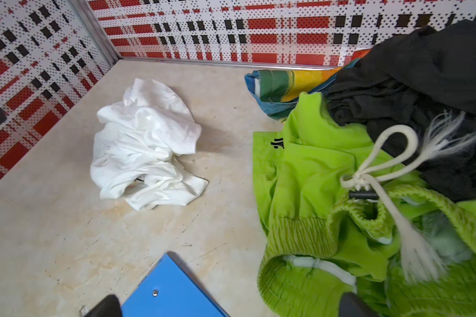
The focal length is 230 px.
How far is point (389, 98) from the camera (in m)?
0.247
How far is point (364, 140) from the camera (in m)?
0.274
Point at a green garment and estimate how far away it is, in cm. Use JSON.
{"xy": [315, 223], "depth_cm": 25.6}
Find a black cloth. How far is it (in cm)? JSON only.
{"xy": [429, 71], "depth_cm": 20.5}
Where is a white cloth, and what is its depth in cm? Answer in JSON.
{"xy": [150, 131], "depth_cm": 37.1}
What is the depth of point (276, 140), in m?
0.421
